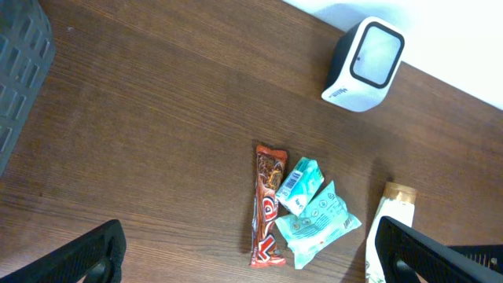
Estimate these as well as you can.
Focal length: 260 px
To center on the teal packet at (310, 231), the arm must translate right.
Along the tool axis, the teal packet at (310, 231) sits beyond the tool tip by 20.7 centimetres.
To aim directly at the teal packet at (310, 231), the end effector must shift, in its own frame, down.
